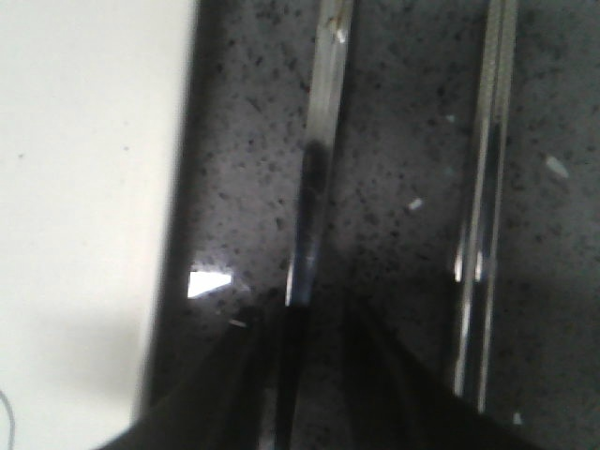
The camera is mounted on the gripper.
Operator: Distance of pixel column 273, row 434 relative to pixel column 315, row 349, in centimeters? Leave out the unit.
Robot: 2.6
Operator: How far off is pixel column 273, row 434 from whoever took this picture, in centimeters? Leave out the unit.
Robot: 12.7
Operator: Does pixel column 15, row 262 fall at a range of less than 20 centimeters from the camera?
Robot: yes
